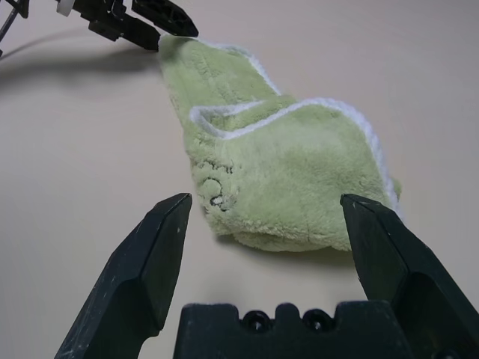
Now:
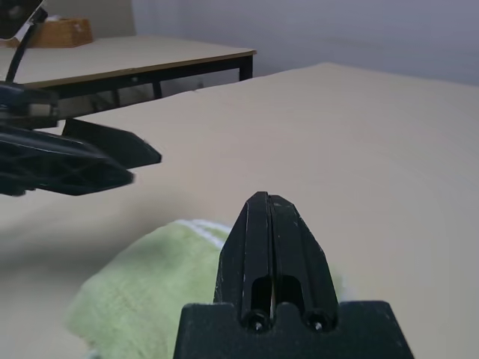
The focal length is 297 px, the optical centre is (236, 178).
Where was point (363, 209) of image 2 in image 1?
[455, 146]
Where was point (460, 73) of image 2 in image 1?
out of view
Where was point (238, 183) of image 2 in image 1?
[325, 85]
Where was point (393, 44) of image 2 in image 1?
out of view
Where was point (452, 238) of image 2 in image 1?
out of view
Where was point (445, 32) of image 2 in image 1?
out of view
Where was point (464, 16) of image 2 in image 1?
out of view
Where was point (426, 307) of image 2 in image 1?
out of view
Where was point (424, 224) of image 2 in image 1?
out of view
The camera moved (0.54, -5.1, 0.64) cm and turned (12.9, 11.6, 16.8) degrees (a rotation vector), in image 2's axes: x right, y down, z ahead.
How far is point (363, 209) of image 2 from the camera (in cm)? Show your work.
Same point in image 1: (455, 146)
Lens distortion: small
Without the rotation = (455, 146) rotated by (-12.9, -11.6, -16.8) degrees = (364, 166)
Disparity in y = 166 - 209 = -43 px
Pixels from centre = 166 - 178 = -12 px
Depth = (focal length * move down - pixels from centre * move ahead) / disparity = (297 * (-5.1) - (-12) * 0.64) / (-43) = (-1514.7 - (-7.68)) / (-43) = -1507.02 / (-43) = 35.0 cm
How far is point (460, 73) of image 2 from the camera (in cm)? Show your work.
Same point in image 1: out of view, so can't triangulate
Depth ~ 88.8 cm
